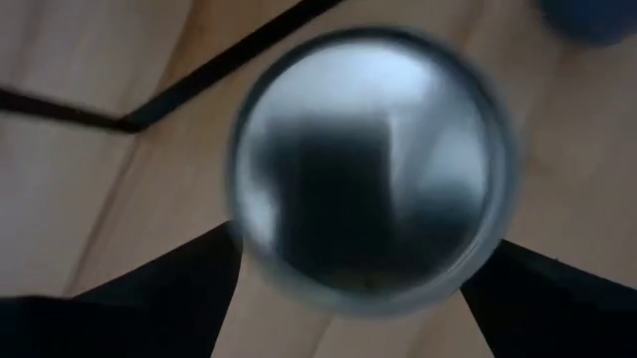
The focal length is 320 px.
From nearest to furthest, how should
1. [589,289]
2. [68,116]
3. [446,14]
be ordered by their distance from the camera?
1. [589,289]
2. [68,116]
3. [446,14]

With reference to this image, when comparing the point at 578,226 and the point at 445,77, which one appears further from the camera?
the point at 578,226

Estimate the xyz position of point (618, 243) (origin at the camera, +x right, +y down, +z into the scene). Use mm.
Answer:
(169, 35, 181)

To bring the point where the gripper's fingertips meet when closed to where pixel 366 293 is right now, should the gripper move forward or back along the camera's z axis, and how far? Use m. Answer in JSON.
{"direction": "back", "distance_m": 0.038}

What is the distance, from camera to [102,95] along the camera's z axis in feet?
0.563

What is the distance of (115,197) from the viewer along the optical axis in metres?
0.175

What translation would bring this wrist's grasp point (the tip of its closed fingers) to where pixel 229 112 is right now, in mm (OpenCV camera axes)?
(-59, -56, 64)

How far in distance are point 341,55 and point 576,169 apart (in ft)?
0.583

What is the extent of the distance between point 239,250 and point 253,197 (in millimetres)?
40

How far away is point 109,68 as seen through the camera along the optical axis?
6.73 inches

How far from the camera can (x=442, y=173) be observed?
0.069 metres

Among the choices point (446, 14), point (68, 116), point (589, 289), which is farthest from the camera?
point (446, 14)

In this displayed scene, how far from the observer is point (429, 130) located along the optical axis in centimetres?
6.8

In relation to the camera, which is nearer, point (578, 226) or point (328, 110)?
point (328, 110)

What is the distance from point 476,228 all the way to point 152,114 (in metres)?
0.168

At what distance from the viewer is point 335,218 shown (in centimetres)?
7.1

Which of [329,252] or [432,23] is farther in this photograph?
[432,23]

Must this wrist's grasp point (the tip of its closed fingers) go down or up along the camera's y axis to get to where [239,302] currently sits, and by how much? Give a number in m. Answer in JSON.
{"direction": "down", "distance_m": 0.049}

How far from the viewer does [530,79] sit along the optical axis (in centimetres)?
17.4

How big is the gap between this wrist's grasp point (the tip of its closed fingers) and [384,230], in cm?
4.0

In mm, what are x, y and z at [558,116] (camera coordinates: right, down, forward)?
(131, -36, 176)

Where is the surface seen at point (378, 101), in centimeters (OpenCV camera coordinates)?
(1.2, -1.7, 6.8)

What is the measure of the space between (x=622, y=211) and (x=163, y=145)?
0.258 meters

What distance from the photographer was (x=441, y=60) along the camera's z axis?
0.067 m

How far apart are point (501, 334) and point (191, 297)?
0.075m

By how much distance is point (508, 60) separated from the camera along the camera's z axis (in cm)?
17.3
